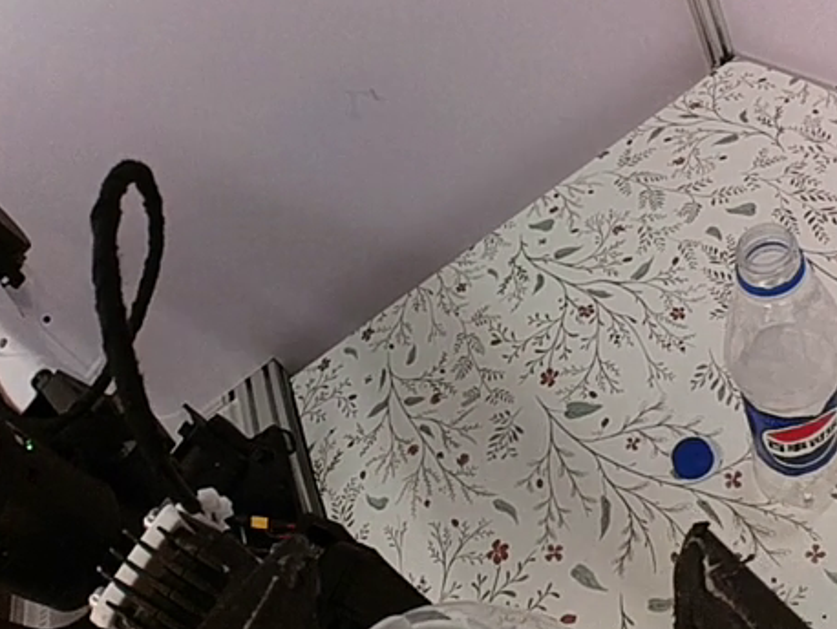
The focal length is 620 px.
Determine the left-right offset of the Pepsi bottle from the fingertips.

Right 5.4 inches

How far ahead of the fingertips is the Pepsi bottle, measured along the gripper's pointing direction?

Approximately 5.8 inches

